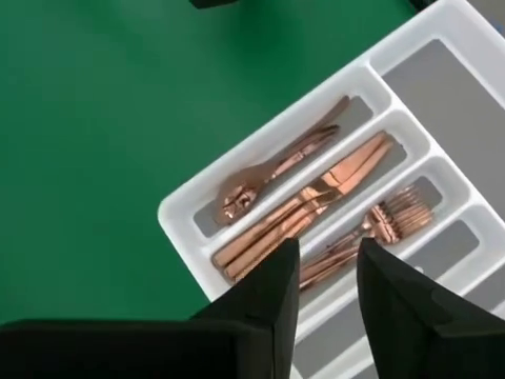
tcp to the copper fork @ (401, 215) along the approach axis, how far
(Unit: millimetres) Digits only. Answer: 219
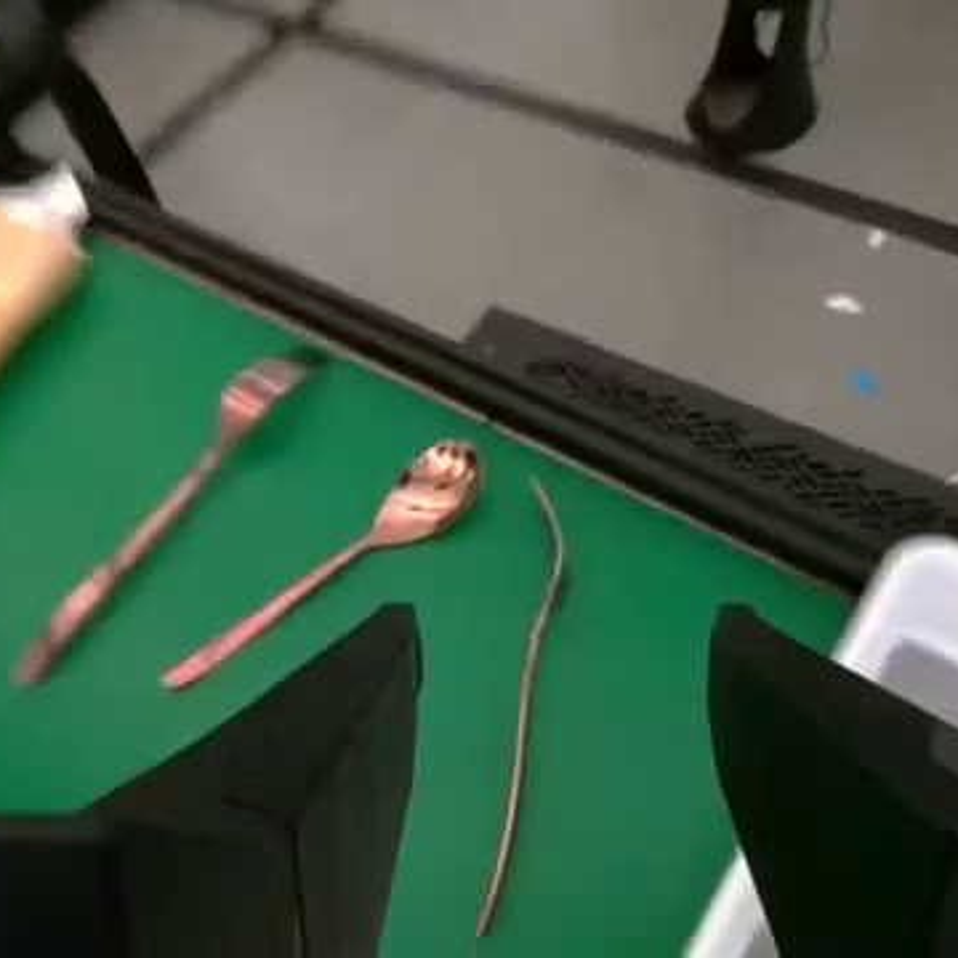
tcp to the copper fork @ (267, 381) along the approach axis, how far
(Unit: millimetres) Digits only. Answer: 304
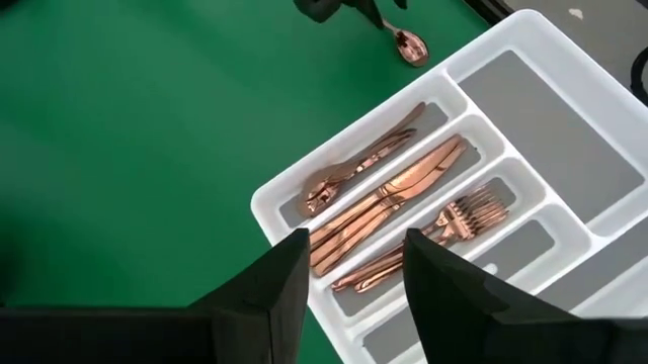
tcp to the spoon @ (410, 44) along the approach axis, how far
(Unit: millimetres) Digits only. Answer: 362
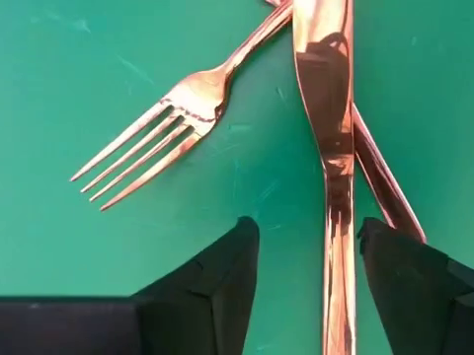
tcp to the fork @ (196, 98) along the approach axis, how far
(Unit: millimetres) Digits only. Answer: 20
